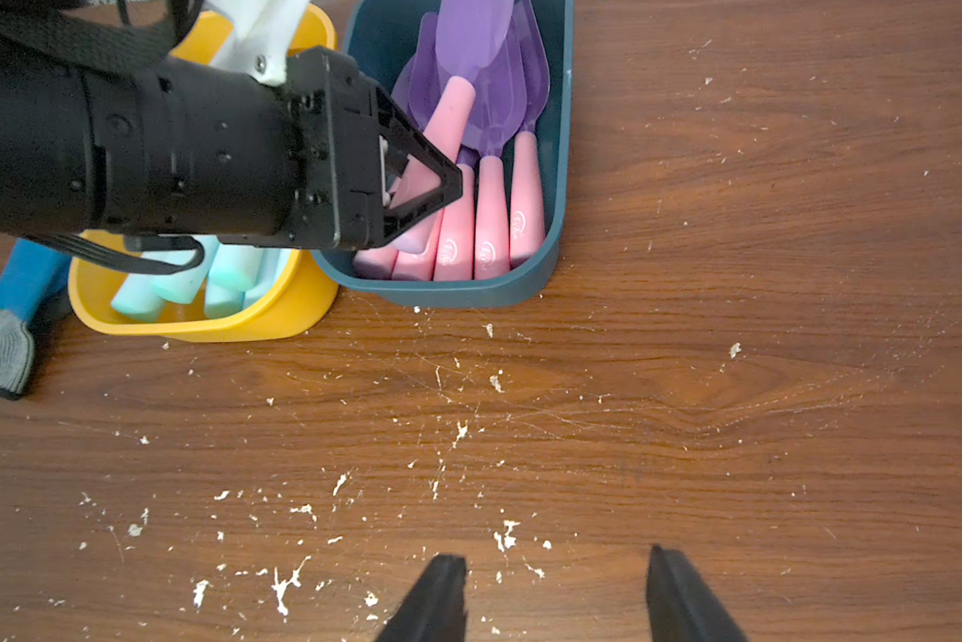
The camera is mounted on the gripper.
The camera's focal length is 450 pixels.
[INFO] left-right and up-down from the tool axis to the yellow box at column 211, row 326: left by 201 mm, then down by 35 mm
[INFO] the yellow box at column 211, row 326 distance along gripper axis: 177 mm
